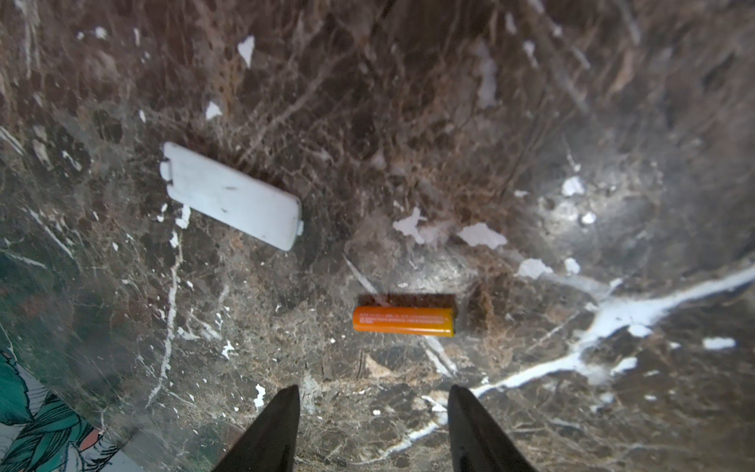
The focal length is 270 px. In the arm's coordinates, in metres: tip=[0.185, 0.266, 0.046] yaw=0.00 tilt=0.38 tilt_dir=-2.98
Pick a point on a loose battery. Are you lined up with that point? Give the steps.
Loose battery: at (403, 321)
Where the gripper would land: (392, 339)
Gap right in the picture ≈ 0.004 m
Gap up in the picture ≈ 0.011 m
Picture right, in the arm's axes = (cos(yaw), sin(yaw)) = (cos(0.00), sin(0.00)) = (1.000, 0.000)
Picture up, in the arm's axes = (-sin(yaw), cos(yaw)) = (0.000, 1.000)
Move = gap right × picture right + gap up × picture up = 0.004 × (1.000, 0.000) + 0.011 × (0.000, 1.000) = (0.004, 0.011) m
New position = tip + move = (0.185, 0.266) + (0.004, 0.011) = (0.189, 0.277) m
Length of the move = √(0.004² + 0.011²) = 0.012 m
Lined up (within 0.02 m)? 0.012 < 0.02, so yes
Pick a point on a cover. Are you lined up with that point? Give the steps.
Cover: at (233, 196)
Where the gripper would land: (392, 339)
Gap right in the picture ≈ -0.072 m
Gap up in the picture ≈ 0.052 m
Picture right, in the arm's axes = (cos(yaw), sin(yaw)) = (cos(0.00), sin(0.00)) = (1.000, 0.000)
Picture up, in the arm's axes = (-sin(yaw), cos(yaw)) = (0.000, 1.000)
Move = gap right × picture right + gap up × picture up = -0.072 × (1.000, 0.000) + 0.052 × (0.000, 1.000) = (-0.072, 0.052) m
New position = tip + move = (0.185, 0.266) + (-0.072, 0.052) = (0.113, 0.318) m
Length of the move = √((-0.072)² + 0.052²) = 0.089 m
Lined up (within 0.02 m)? 0.089 ≥ 0.02, so no
